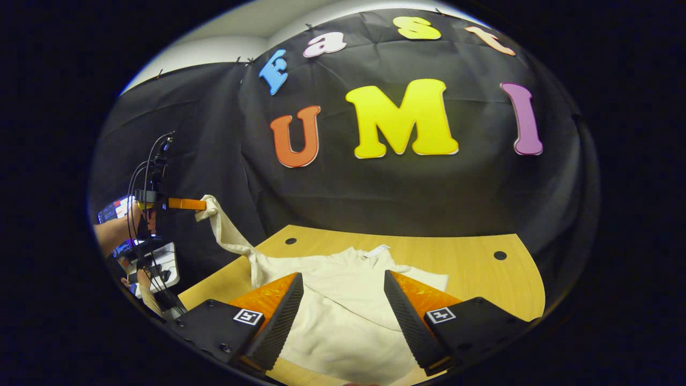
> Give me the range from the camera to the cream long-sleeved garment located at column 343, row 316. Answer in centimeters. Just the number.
30.2
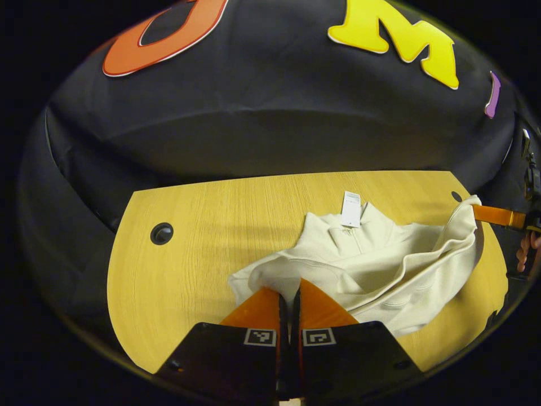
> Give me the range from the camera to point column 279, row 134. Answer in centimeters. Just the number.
34.4
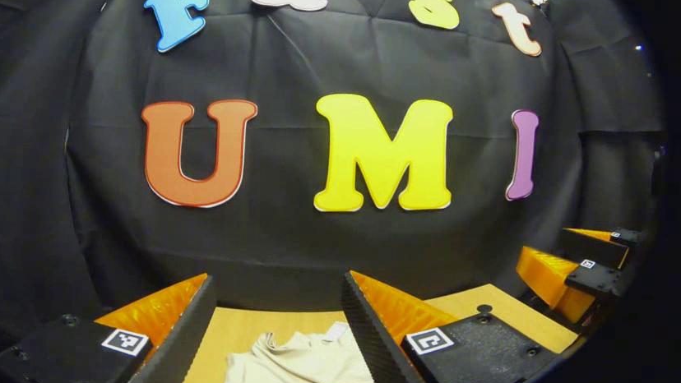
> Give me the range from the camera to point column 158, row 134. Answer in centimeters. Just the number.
53.4
